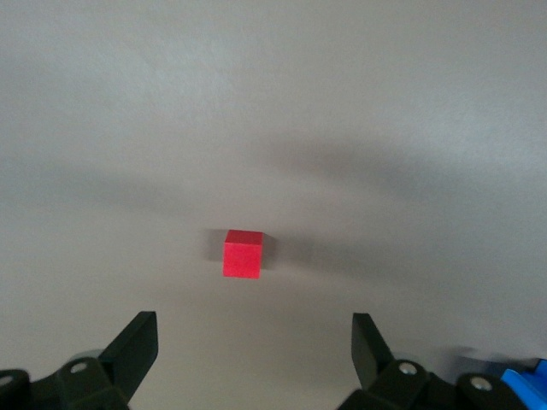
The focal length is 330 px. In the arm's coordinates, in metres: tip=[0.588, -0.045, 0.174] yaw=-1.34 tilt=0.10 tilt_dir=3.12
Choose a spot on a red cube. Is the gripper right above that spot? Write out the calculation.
Red cube: at (243, 254)
Where the gripper would land: (269, 243)
Error right in the picture ~ -0.022 m
Error up in the picture ~ -0.002 m
Picture right, in the arm's axes = (cos(yaw), sin(yaw)) = (cos(-1.34), sin(-1.34)) = (0.229, -0.973)
Picture up, in the arm's axes = (-sin(yaw), cos(yaw)) = (0.973, 0.229)
Move = error right * picture right + error up * picture up = -0.022 * (0.229, -0.973) + (-0.002) * (0.973, 0.229) = (-0.007, 0.021) m
New position = tip + move = (0.588, -0.045) + (-0.007, 0.021) = (0.581, -0.024) m
Length of the move = sqrt((-0.007)**2 + 0.021**2) = 0.022 m
Lined up (within 0.02 m)? 0.022 >= 0.02, so no
